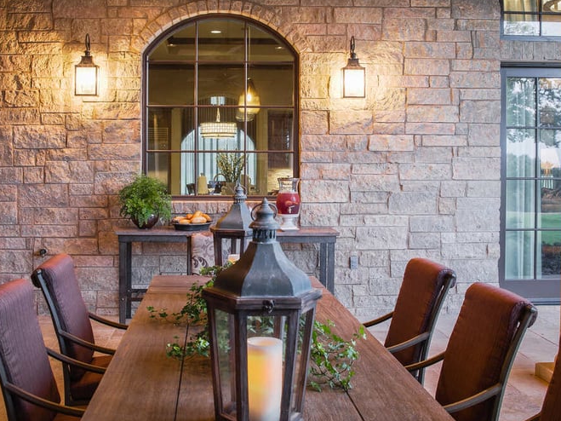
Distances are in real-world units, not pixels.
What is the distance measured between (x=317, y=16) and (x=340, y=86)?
582 mm

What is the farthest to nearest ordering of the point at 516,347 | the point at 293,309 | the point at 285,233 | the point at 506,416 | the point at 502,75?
the point at 502,75 → the point at 285,233 → the point at 506,416 → the point at 516,347 → the point at 293,309

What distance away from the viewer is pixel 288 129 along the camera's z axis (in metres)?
5.69

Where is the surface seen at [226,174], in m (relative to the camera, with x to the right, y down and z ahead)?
(-0.43, -0.29, 5.64)

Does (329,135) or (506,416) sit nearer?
(506,416)

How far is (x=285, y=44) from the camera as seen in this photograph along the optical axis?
5.62 meters

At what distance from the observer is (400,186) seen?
566 centimetres

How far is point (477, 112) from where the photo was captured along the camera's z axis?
5694mm

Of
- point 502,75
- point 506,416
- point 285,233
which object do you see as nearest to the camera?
point 506,416

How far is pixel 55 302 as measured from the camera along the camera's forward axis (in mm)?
2515

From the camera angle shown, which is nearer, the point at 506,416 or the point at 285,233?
the point at 506,416

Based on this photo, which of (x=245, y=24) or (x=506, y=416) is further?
(x=245, y=24)

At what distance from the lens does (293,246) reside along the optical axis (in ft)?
18.2

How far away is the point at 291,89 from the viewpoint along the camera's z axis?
5656 millimetres

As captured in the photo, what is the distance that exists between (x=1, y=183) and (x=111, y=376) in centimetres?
404

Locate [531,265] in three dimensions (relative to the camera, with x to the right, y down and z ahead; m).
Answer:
(2.09, 0.45, 6.03)

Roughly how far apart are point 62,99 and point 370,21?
2.49 meters

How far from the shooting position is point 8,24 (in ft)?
17.5

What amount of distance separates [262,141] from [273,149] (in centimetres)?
11

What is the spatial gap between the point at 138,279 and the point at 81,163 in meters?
1.01

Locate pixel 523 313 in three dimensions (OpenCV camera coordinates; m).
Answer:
(0.69, 0.29, 2.07)

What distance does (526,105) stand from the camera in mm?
5951

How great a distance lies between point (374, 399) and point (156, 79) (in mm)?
4353
